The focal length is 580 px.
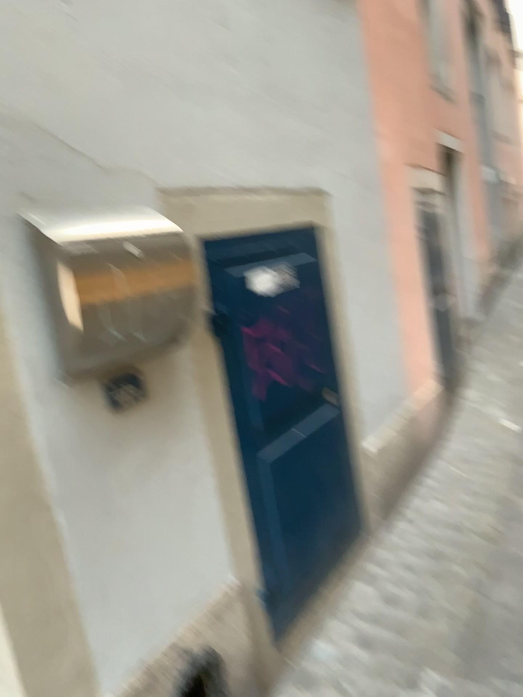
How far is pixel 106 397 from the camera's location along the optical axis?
129 cm

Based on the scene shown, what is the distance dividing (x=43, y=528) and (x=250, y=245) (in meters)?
1.01

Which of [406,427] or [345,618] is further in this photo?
[406,427]

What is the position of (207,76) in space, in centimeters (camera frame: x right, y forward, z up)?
(-16, 165, 76)

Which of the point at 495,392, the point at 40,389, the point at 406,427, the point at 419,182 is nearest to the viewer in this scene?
the point at 40,389

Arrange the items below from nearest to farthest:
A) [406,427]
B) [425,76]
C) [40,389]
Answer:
[40,389] → [406,427] → [425,76]

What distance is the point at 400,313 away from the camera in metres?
2.80

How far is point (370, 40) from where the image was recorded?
8.69 ft

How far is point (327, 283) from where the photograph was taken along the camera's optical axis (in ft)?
7.15

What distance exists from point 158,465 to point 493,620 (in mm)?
1357

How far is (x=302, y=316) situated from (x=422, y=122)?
6.35ft

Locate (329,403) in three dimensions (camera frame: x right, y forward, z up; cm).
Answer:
(25, 215, -21)

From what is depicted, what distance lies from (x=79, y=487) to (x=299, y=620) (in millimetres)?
1059

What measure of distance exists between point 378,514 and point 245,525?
3.18 feet

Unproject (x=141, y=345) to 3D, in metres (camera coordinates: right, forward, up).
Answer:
(-0.27, 1.29, 0.00)

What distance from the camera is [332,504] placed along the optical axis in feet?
6.96

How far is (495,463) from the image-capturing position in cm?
304

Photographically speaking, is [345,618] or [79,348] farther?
[345,618]

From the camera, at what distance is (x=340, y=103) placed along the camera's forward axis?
2.37 m

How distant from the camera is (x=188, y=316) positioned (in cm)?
147

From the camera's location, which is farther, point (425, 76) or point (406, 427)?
point (425, 76)

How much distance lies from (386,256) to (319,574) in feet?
4.72

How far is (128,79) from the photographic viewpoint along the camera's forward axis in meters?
1.39
